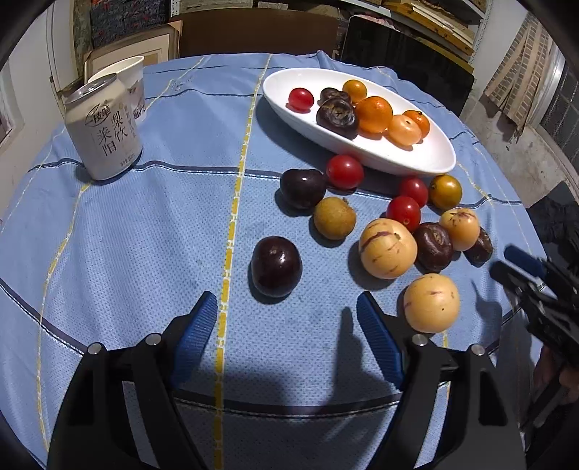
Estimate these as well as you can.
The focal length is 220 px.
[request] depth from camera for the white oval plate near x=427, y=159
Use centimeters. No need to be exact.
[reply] I'd say 23 cm.
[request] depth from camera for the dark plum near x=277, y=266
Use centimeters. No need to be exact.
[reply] I'd say 11 cm.
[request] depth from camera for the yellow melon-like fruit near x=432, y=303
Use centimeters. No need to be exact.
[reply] I'd say 11 cm.
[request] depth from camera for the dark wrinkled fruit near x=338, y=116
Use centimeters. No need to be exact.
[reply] I'd say 19 cm.
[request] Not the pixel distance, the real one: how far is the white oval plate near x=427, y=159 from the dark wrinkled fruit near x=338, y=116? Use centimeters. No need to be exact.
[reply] Looks like 13 cm.
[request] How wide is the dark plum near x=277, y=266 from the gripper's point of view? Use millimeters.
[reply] Around 27 mm, I'd say.
